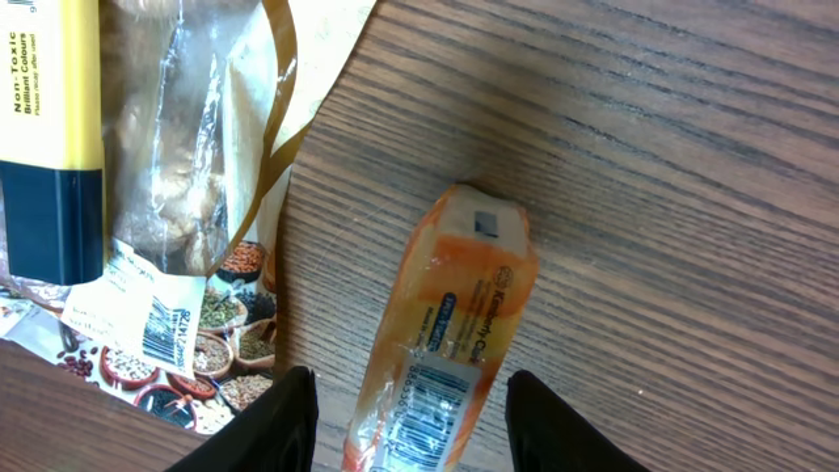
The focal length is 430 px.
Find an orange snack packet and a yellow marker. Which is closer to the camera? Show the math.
Orange snack packet: at (452, 329), depth ≈ 8.6 cm
Yellow marker: at (53, 119), depth ≈ 11.2 cm
Compare the depths: 8.6 < 11.2
Answer: orange snack packet
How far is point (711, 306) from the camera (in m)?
0.123
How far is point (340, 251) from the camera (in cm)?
14.6
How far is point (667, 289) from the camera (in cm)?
12.5
